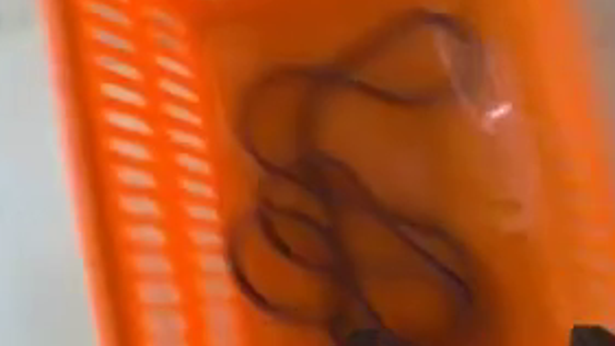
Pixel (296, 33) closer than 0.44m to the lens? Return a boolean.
True
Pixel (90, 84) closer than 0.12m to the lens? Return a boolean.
False
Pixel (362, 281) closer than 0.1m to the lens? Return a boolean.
False
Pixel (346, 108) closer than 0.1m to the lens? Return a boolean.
False
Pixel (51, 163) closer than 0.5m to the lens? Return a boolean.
True
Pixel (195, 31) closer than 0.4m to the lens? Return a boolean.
True
